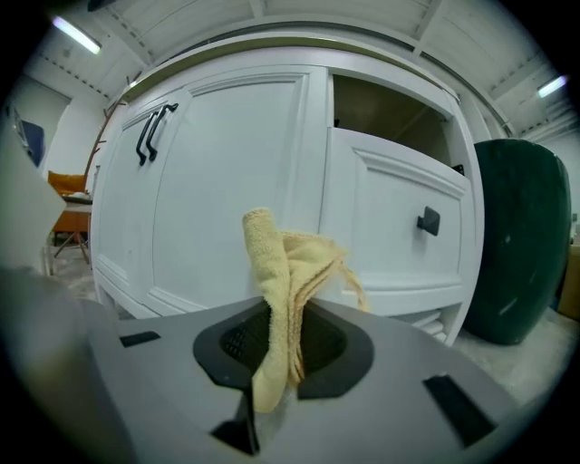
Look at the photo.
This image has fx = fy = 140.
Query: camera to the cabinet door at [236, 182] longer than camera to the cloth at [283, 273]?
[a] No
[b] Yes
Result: [b]
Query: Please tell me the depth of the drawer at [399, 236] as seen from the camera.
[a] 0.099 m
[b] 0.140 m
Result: [b]
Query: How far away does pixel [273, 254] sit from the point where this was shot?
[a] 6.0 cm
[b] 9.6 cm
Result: [b]
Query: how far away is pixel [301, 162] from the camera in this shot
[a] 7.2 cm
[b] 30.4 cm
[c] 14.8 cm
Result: [c]
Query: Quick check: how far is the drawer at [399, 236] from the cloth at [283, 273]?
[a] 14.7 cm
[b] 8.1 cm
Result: [a]
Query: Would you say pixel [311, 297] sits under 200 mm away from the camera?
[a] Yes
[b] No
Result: [a]
